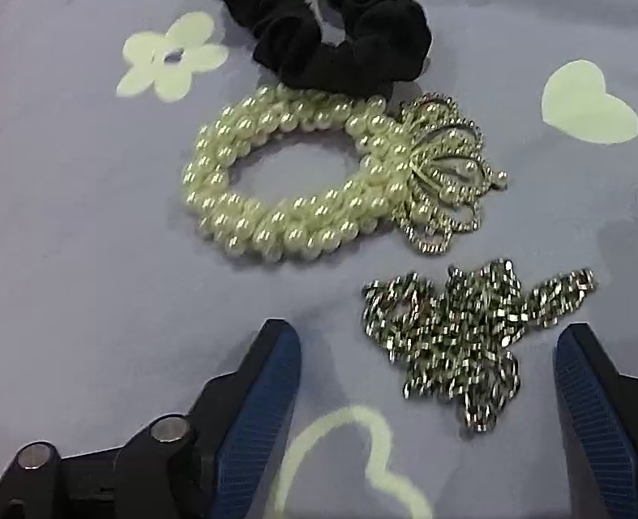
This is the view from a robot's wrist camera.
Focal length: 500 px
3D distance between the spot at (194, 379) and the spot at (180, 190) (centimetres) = 5.4
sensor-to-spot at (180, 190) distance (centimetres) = 14.3
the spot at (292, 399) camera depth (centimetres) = 11.3
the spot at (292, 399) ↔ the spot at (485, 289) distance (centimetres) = 5.6
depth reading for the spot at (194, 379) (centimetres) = 12.0
